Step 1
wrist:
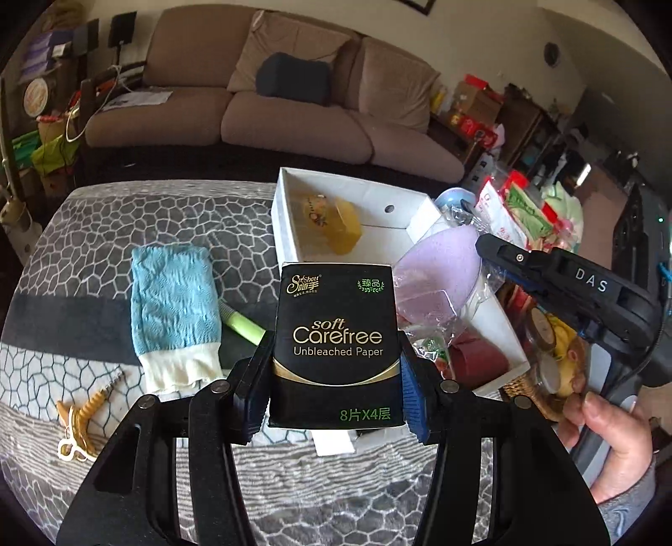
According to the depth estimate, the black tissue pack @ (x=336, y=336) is 10.0 cm from the camera.
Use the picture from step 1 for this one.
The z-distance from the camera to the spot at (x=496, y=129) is 164.7 cm.
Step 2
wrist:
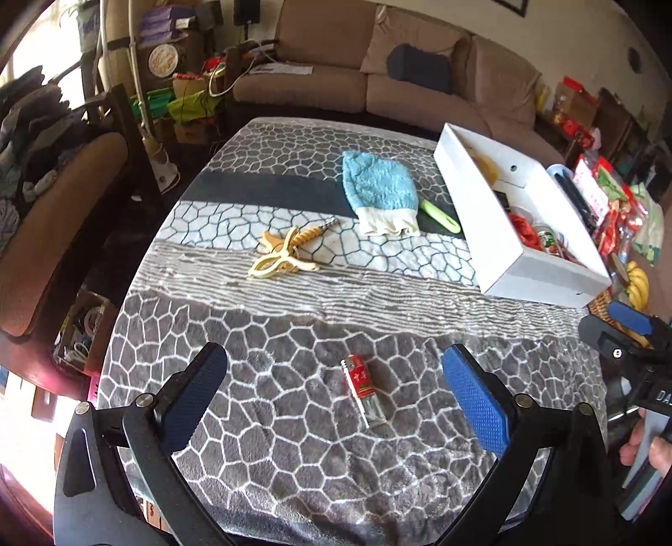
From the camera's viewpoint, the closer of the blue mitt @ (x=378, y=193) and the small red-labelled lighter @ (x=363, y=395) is the small red-labelled lighter.
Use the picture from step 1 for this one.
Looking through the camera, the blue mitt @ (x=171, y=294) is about 28.4 cm away.
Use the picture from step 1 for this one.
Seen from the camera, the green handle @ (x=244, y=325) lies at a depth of 29.8 cm.
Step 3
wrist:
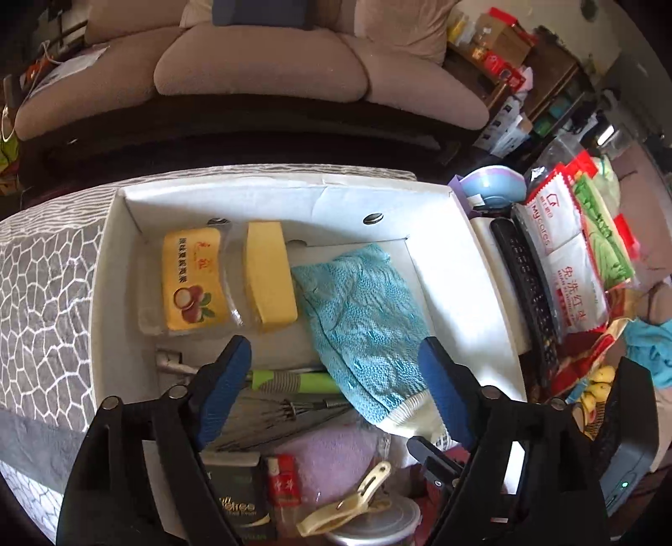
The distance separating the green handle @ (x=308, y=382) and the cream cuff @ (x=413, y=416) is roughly 9.0 cm.
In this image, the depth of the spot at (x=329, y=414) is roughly 19.7 cm.
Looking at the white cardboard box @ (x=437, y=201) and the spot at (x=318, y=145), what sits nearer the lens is the white cardboard box @ (x=437, y=201).
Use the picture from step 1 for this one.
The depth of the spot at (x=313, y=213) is 39.5 cm.
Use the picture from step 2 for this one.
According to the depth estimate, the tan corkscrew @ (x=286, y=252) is 31.2 cm from the camera.
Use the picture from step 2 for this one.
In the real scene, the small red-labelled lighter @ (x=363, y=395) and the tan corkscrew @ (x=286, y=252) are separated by 18.7 cm, point to point.
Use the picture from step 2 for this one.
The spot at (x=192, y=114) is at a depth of 102.5 cm.
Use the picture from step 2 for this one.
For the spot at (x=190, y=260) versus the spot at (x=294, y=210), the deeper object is the spot at (x=294, y=210).
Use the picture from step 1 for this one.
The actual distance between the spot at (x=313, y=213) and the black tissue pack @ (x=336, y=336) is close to 31.9 cm.
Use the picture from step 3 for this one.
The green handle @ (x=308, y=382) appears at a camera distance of 19.8 cm.
